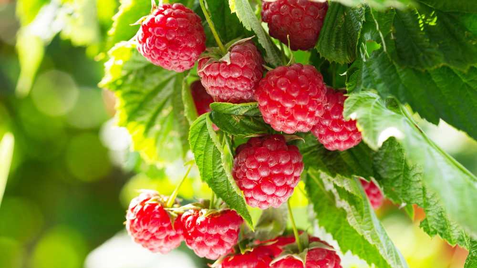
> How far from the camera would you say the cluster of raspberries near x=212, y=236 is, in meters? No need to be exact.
It's 0.15 meters away.
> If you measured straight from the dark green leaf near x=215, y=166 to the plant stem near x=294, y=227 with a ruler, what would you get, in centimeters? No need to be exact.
Around 3 centimeters.
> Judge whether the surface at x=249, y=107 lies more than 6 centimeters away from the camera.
yes
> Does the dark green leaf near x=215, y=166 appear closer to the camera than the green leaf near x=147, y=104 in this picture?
yes
